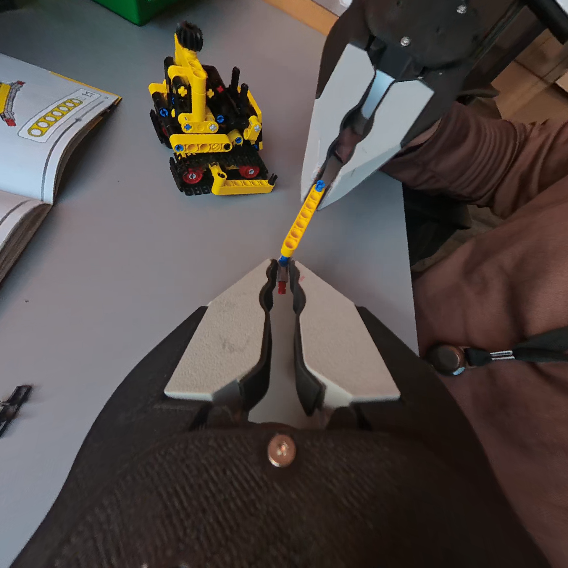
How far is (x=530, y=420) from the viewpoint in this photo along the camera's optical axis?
0.182m

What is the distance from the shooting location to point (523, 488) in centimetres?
17.2

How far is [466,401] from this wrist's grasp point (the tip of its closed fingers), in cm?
21.2

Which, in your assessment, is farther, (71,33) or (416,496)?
(71,33)

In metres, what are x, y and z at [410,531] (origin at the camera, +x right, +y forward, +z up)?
(0.021, 0.040, -0.041)

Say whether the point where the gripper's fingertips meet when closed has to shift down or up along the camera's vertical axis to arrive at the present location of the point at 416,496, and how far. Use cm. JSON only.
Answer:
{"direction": "down", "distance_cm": 5.4}

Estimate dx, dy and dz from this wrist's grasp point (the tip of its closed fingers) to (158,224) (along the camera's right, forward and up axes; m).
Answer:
(-0.087, 0.014, 0.027)

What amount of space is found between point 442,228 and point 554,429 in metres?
0.326

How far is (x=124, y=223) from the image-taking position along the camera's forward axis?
0.520 ft

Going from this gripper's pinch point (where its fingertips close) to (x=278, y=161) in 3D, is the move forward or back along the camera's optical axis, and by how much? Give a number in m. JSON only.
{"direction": "forward", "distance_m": 0.078}

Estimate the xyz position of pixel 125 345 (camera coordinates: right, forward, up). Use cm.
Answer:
(-8.8, 13.2, -3.4)

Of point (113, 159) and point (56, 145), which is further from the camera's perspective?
point (113, 159)

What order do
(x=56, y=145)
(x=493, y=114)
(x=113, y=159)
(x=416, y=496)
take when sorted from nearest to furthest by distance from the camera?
(x=416, y=496) → (x=56, y=145) → (x=113, y=159) → (x=493, y=114)

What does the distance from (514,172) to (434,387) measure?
37.9 cm

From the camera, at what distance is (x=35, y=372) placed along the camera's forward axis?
116 mm

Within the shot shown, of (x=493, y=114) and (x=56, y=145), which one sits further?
(x=493, y=114)

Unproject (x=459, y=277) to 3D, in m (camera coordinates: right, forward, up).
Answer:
(0.198, 0.269, 0.007)

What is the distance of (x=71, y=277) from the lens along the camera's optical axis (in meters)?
0.136

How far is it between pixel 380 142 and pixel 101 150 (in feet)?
0.641

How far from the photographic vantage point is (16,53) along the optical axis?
0.596ft

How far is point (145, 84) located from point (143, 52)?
4.7 cm

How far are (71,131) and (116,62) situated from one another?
114mm

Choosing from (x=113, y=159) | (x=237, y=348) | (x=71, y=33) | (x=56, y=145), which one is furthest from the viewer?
(x=71, y=33)

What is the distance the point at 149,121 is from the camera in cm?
19.8

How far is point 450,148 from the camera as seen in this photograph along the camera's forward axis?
0.279 meters

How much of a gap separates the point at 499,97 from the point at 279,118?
15.463ft

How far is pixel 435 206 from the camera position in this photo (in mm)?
375
